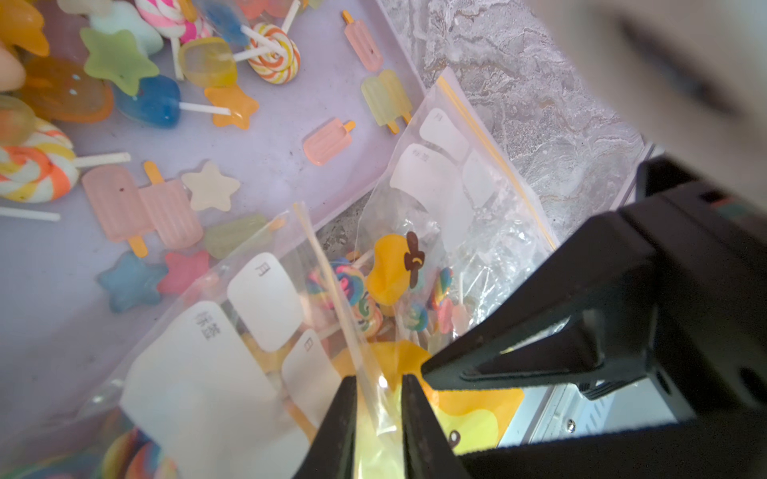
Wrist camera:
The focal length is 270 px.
Q: Give the sideways, vertical and forward/back distances from the fingertips to the tray located at (68, 341).
A) left: 0.11 m, then up: 0.01 m, then forward: 0.01 m
B) right: 0.11 m, then up: 0.01 m, then forward: 0.01 m
A: A
Q: Guess how far the ziploc bag located at (222, 388) is from the lens.
A) 0.11 m
B) 0.08 m
A: B
Q: Left/right offset of the ziploc bag located at (222, 388) with respect to the end effector?
A) right: 0.04 m
B) left: 0.04 m
A: B
